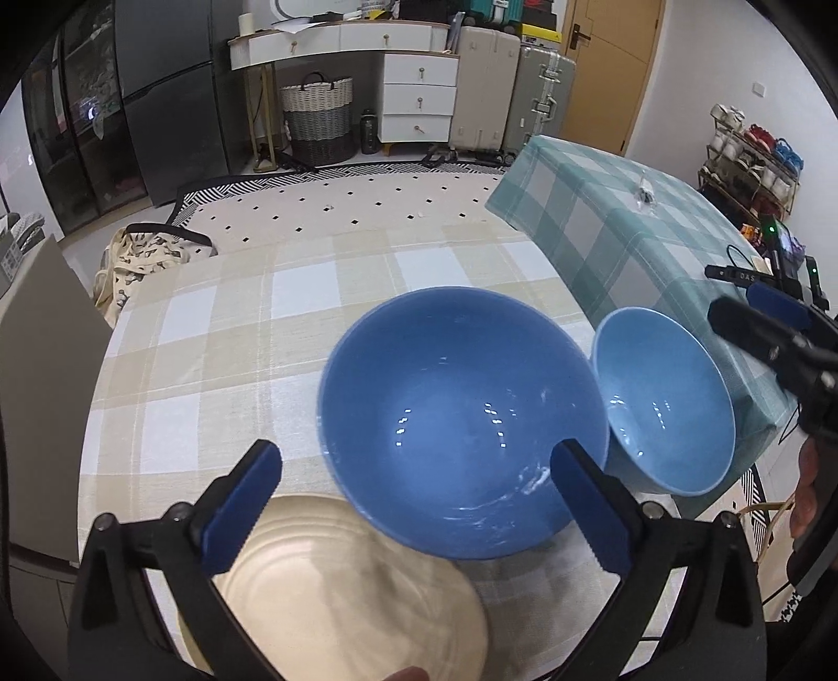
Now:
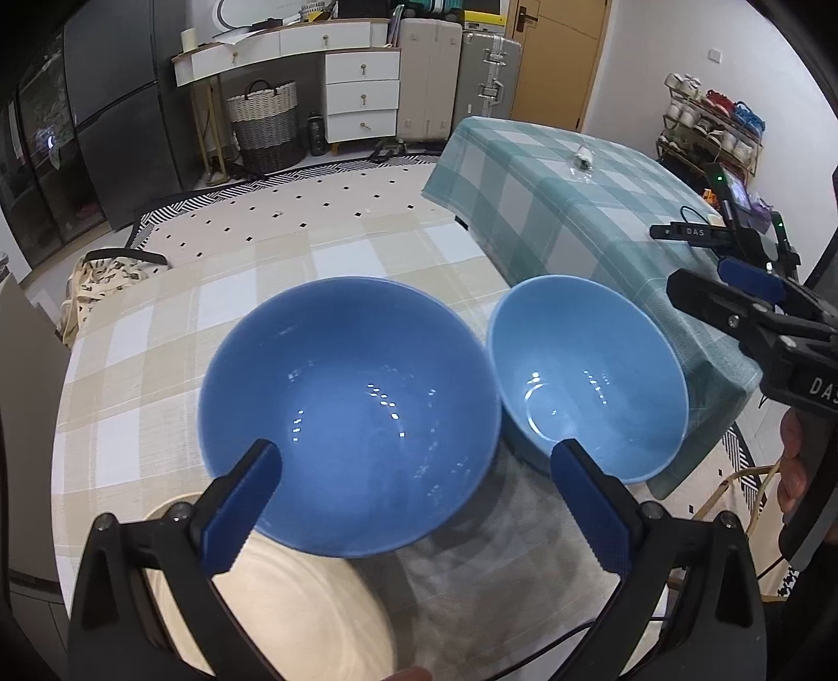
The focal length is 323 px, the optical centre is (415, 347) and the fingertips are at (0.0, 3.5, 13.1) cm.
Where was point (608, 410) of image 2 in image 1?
[666, 434]
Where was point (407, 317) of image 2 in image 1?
[521, 333]
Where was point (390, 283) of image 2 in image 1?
[502, 296]
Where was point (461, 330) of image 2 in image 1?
[572, 349]
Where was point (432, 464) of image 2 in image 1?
[533, 475]
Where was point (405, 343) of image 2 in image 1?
[515, 357]
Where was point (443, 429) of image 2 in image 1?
[545, 441]
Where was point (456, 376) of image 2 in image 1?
[562, 393]
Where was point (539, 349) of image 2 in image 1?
[616, 374]
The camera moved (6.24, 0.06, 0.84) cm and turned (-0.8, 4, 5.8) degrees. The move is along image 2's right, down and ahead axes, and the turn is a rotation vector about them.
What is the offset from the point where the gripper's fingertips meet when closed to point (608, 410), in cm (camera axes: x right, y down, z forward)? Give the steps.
Match in image 1: (666, 434)
Lens distortion: too large to triangulate
Depth by eye ≈ 23.6 cm
Right of the camera ≈ 16.5 cm
Down from the camera ≈ 5.4 cm
From the fingertips = (right, down, depth) - fingertips = (16.5, 5.4, 23.6) - (0.0, 3.5, 13.1) = (16.5, 1.9, 10.5) cm
Is that point where the fingertips would close? no
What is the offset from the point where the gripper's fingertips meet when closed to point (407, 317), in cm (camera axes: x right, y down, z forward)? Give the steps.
Match in image 1: (521, 333)
Lens distortion: small
With the camera's turn undone = (521, 333) rotated by (0.8, -4, -5.8) degrees = (495, 319)
Disparity in x = 495 - 407 = 88 px
Pixels from centre = 495 - 415 = 80 px
Depth = (focal length × move right - pixels from centre × move ahead) / disparity = (323 × 6.24 - 80 × 0.84) / 88 = (2015.52 - 67.2) / 88 = 1948.32 / 88 = 22.1 cm
Right of the camera = (x - centre x) × depth / focal length = (407 - 415) × 22.1 / 323 = -0.5 cm
Down from the camera = (y - centre y) × depth / focal length = (317 - 347) × 22.1 / 323 = -2.1 cm
From the fingertips = (right, down, depth) - fingertips = (-0.5, -2.1, 22.1) - (0.0, 3.5, 13.1) = (-0.5, -5.6, 9.0) cm
Is that point where the fingertips would close? no
